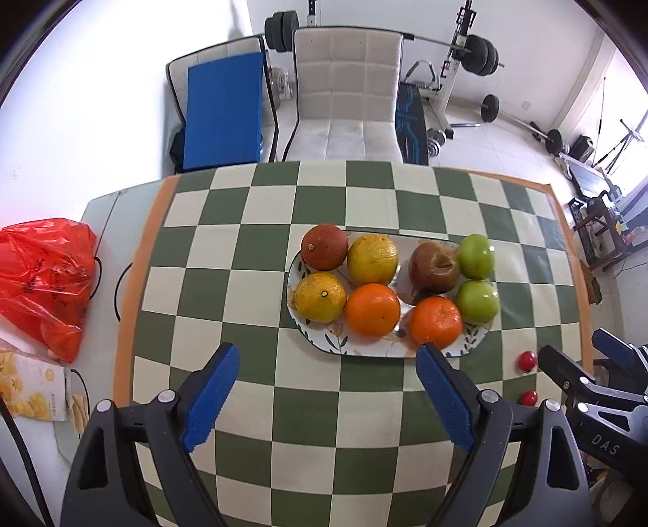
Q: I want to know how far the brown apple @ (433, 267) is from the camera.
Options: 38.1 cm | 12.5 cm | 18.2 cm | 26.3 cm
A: 26.3 cm
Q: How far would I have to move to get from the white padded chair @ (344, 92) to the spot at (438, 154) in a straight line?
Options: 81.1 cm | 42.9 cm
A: 81.1 cm
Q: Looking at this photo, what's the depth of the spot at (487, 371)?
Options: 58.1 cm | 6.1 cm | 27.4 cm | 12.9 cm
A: 27.4 cm
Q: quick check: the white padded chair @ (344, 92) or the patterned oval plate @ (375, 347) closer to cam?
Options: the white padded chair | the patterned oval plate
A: the patterned oval plate
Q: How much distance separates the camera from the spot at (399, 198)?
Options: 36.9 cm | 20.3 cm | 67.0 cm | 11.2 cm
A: 36.9 cm
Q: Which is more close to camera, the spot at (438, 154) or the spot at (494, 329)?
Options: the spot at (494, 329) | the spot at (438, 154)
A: the spot at (494, 329)
